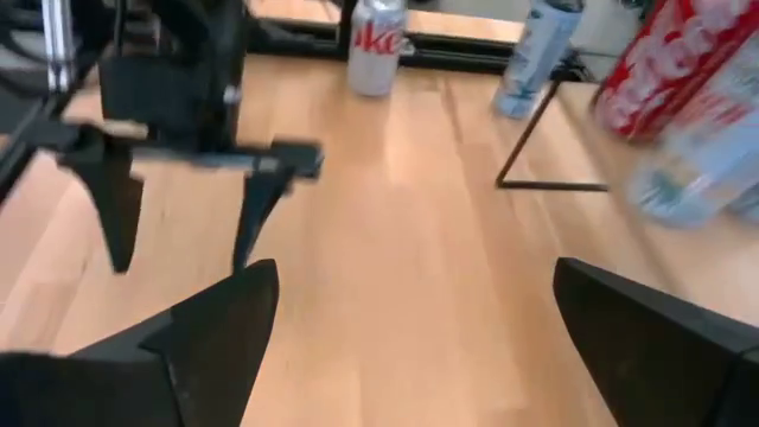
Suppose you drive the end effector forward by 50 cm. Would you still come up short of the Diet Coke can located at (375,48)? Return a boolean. false
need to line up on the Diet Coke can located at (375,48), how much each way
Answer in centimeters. 1.5 cm left, then 7.9 cm up
